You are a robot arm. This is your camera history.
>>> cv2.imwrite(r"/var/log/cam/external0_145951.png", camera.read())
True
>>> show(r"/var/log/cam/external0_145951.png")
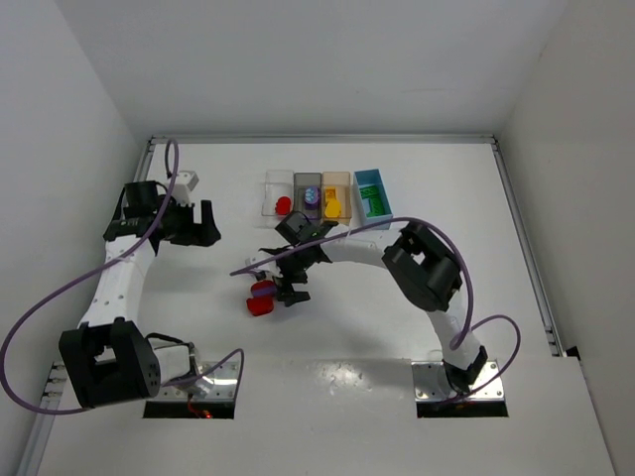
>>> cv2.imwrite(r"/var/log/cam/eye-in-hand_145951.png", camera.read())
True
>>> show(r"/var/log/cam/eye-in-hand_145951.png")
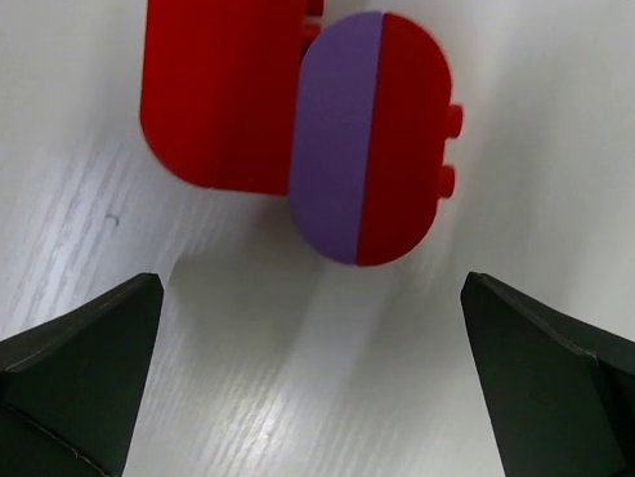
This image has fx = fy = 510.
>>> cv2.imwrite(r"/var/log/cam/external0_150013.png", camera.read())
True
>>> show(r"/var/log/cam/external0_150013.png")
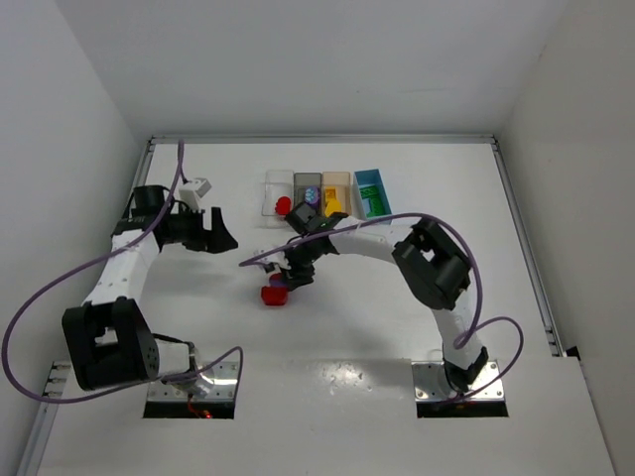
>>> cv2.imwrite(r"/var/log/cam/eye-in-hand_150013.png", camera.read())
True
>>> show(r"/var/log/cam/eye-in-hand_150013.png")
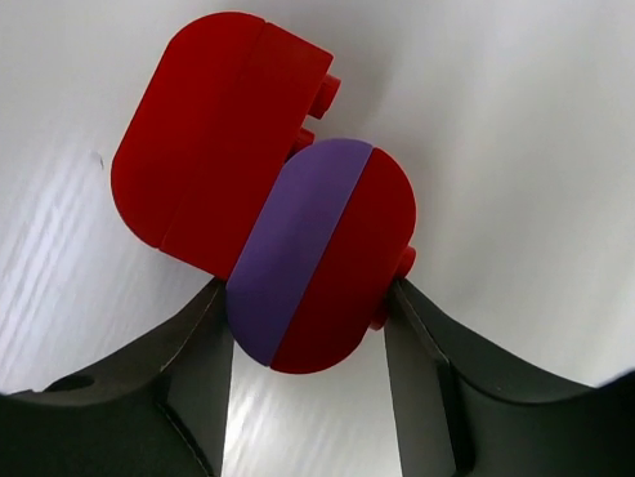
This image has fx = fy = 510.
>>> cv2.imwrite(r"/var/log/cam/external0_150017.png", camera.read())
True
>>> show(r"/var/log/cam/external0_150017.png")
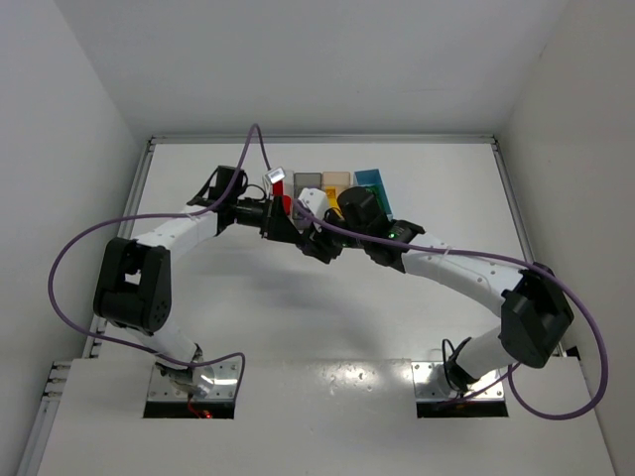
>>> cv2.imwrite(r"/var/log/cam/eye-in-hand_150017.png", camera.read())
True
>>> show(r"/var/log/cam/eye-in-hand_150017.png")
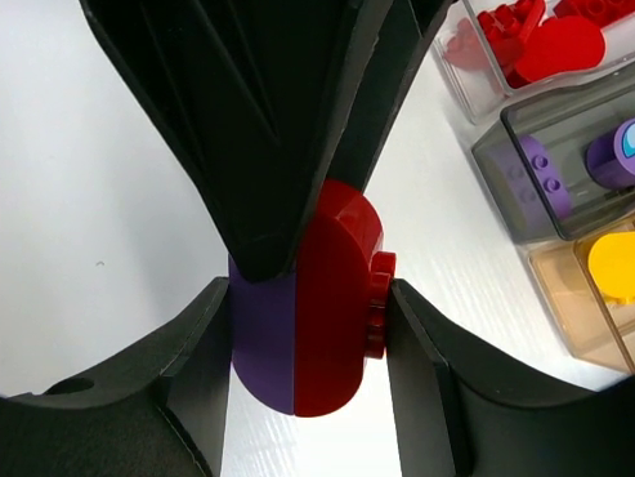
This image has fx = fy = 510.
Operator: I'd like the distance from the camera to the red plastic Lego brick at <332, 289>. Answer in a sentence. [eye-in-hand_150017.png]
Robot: The estimated depth of the red plastic Lego brick at <332, 289> from the camera is 130 millimeters.
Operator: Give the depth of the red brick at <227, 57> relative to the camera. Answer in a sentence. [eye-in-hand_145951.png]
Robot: The range from the camera to the red brick at <227, 57> is 121 millimeters.
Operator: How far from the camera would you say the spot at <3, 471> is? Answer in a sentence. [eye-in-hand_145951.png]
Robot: Seen from the camera, the spot at <3, 471> lies at a depth of 77 millimeters.
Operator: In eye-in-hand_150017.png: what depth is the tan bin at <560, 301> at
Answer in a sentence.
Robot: The tan bin at <560, 301> has a depth from the camera of 309 millimeters.
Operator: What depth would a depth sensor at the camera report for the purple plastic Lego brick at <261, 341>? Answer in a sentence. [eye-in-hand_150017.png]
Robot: Measured from the camera, the purple plastic Lego brick at <261, 341> is 139 millimeters away.
